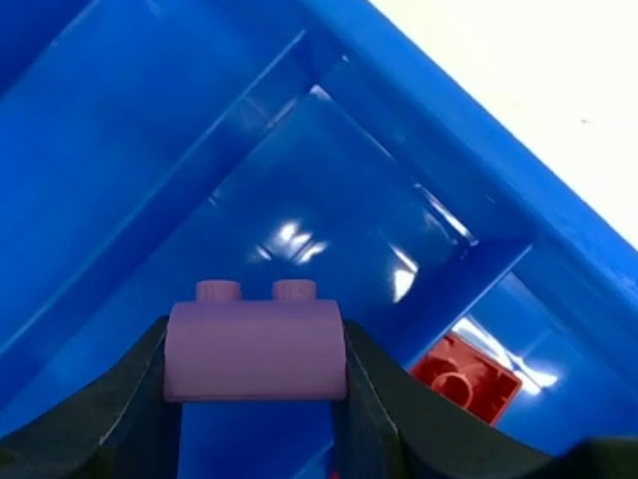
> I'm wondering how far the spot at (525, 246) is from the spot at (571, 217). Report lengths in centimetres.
2.4 centimetres
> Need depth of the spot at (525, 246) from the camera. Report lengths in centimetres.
17.6 centimetres
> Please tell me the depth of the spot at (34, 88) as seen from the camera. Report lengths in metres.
0.238 metres
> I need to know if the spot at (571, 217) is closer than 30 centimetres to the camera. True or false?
True
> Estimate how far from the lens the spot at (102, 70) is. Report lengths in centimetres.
23.7 centimetres
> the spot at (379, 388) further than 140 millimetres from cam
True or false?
False
